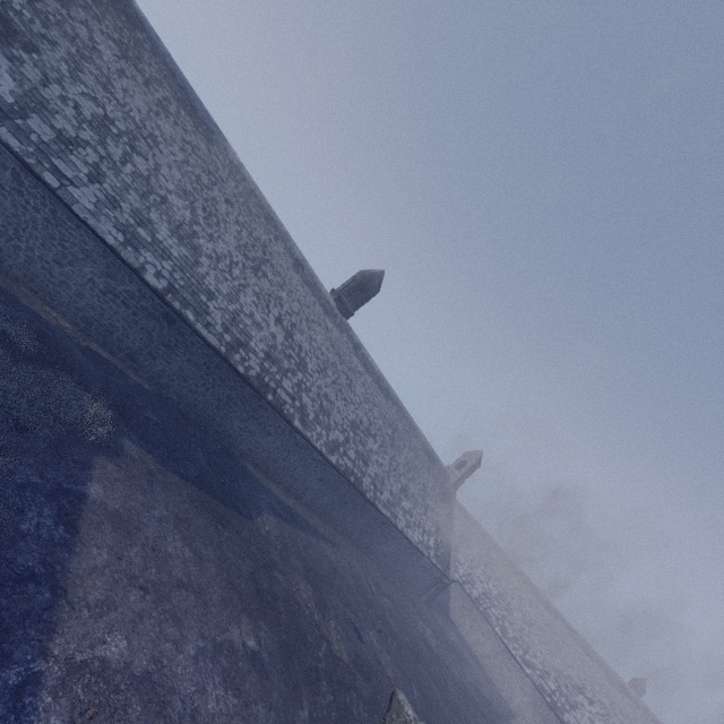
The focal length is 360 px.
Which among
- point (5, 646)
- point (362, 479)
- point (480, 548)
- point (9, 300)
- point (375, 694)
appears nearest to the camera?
point (5, 646)

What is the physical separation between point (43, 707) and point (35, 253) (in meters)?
11.9

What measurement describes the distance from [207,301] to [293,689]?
13.0 meters

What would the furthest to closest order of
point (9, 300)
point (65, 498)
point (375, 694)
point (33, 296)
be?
point (375, 694)
point (33, 296)
point (9, 300)
point (65, 498)

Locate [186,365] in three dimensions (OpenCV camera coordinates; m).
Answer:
(-7.11, 0.16, 14.63)

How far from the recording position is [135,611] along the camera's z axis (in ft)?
22.4

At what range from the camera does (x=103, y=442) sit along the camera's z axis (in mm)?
9273

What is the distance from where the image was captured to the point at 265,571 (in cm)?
1193

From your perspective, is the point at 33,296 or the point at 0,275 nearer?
the point at 0,275

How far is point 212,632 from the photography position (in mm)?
8102

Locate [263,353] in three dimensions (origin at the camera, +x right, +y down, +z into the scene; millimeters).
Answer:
(-4640, -398, 16969)

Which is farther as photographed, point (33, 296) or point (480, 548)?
point (480, 548)

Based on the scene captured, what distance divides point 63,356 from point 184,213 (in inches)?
285

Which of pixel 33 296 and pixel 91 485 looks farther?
pixel 33 296

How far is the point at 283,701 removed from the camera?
27.9 feet

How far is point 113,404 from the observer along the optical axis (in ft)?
36.7

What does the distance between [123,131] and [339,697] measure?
19858 millimetres

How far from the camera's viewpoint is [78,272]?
39.1 ft

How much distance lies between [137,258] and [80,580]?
10.1 metres

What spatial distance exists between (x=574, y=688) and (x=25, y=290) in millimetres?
46641

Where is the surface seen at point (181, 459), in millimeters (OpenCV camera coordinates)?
(-6172, 3347, 12383)

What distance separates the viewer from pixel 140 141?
531 inches

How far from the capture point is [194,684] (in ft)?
22.4
